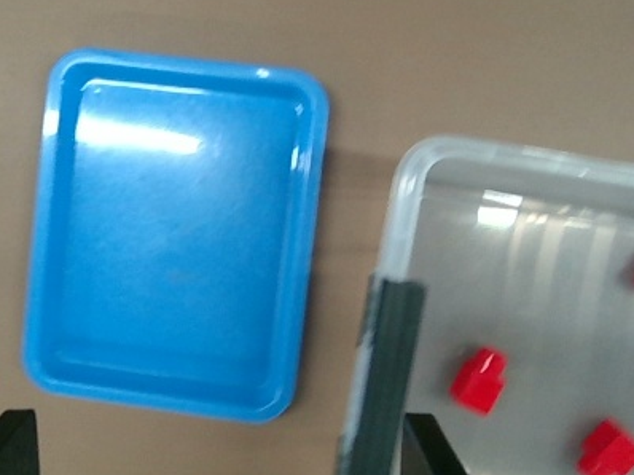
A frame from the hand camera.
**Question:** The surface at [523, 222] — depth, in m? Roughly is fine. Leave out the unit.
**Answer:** 0.61

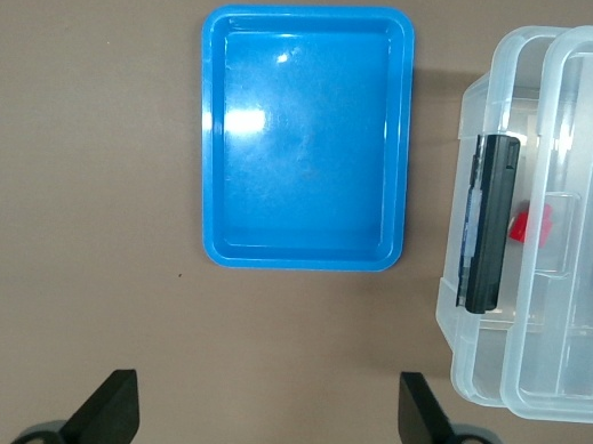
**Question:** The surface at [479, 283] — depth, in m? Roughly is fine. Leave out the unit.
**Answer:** 0.44

